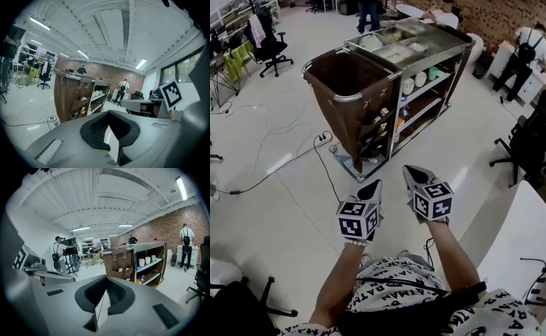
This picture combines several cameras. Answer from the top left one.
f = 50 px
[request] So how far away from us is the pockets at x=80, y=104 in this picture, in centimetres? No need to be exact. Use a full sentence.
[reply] The distance from the camera to the pockets at x=80, y=104 is 41 cm.
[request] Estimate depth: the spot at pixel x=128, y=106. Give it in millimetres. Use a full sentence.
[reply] The estimated depth of the spot at pixel x=128, y=106 from the camera is 131 mm.
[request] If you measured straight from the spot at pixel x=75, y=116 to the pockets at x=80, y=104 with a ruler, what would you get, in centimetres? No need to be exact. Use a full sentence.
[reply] The distance separating the spot at pixel x=75, y=116 and the pockets at x=80, y=104 is roughly 14 cm.
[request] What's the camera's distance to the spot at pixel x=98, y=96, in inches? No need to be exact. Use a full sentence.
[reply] The spot at pixel x=98, y=96 lies at roughly 36 in from the camera.
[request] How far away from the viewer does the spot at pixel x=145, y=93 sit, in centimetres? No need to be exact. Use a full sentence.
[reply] Along the camera's viewing axis, the spot at pixel x=145, y=93 is 264 cm out.
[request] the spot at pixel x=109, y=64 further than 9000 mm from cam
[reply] no
